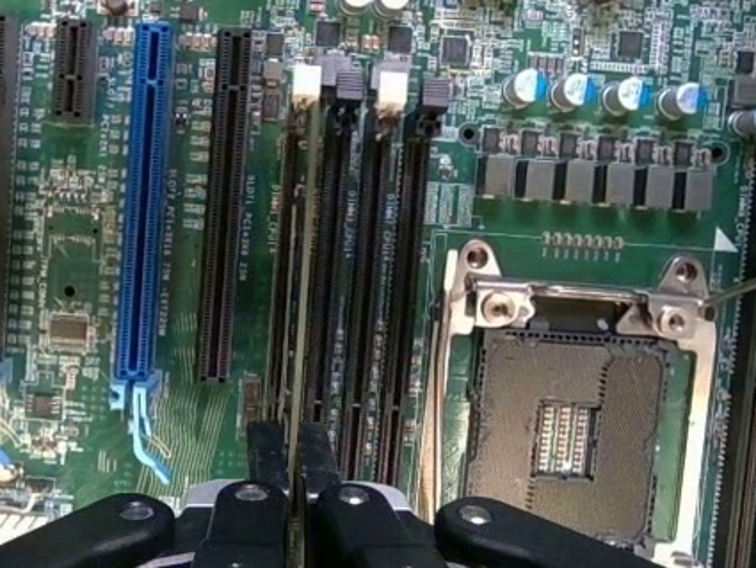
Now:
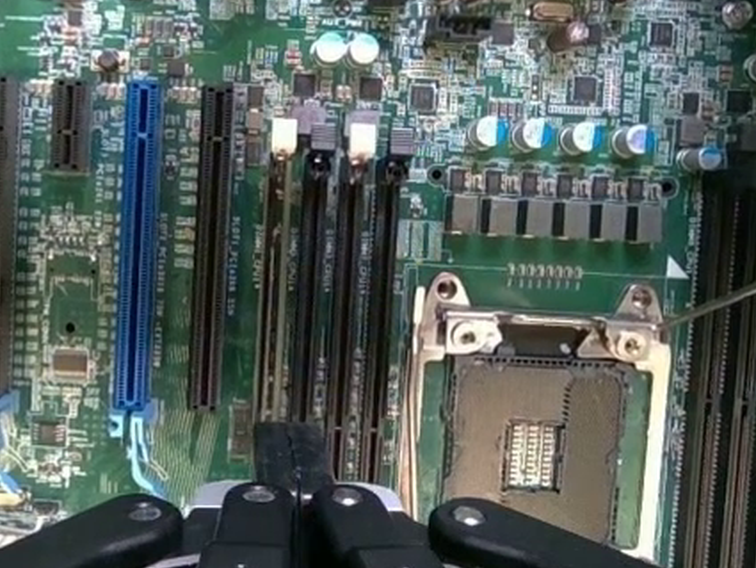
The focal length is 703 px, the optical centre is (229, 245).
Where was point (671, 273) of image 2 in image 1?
[719, 245]
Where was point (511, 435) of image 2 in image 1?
[542, 416]
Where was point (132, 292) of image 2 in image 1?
[137, 255]
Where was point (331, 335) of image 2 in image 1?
[351, 305]
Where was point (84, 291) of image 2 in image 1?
[85, 251]
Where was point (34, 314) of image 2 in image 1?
[31, 275]
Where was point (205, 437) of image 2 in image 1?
[213, 412]
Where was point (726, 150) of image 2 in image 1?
out of view
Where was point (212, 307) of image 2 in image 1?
[224, 272]
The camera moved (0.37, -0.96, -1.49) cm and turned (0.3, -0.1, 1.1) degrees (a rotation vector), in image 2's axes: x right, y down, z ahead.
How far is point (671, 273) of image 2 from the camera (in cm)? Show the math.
Match in image 1: (719, 245)
Lens distortion: small
With the camera's turn undone = (719, 245) rotated by (-0.3, 0.1, -1.1) degrees = (721, 239)
Parallax in x = 721 - 671 = 50 px
Pixels from centre = 721 - 229 = 492 px
Depth = (focal length × move right - pixels from centre × move ahead) / parallax = (703 × 0.37 - 492 × (-1.49)) / 50 = (260.11 - (-733.08)) / 50 = 993.19 / 50 = 19.9 cm
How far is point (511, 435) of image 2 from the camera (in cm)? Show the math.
Match in image 1: (542, 416)
Lens distortion: small
With the camera's turn undone = (542, 416) rotated by (-0.3, 0.1, -1.1) degrees = (547, 414)
Parallax in x = 547 - 511 = 36 px
Pixels from centre = 547 - 229 = 318 px
Depth = (focal length × move right - pixels from centre × move ahead) / parallax = (703 × 0.37 - 318 × (-1.49)) / 36 = (260.11 - (-473.82)) / 36 = 733.93 / 36 = 20.4 cm
